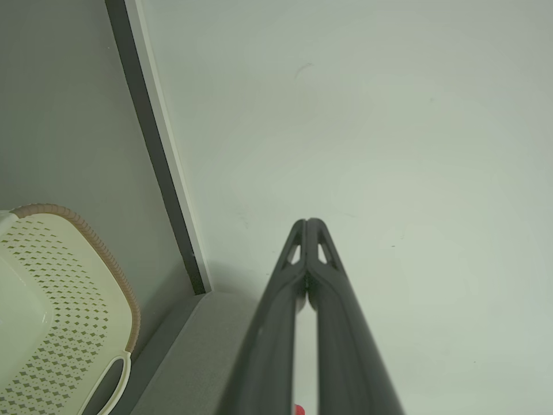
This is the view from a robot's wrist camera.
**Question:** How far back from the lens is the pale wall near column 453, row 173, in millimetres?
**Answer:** 493 mm

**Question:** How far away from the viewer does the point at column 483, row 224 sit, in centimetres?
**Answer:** 51.0 cm

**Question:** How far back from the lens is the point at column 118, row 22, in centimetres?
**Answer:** 54.9 cm

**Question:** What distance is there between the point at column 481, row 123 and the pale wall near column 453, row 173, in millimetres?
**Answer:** 98 mm

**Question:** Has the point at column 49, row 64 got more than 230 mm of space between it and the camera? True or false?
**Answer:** True

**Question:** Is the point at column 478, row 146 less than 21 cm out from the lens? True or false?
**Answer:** False

